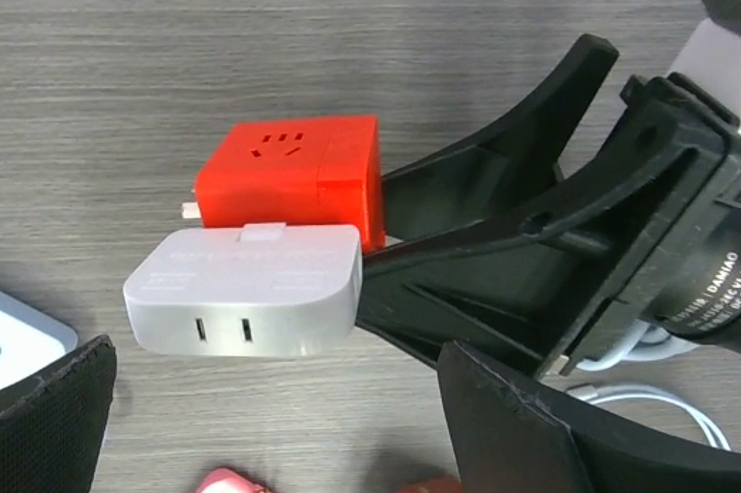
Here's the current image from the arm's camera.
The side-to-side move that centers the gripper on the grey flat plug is 1 cm left.
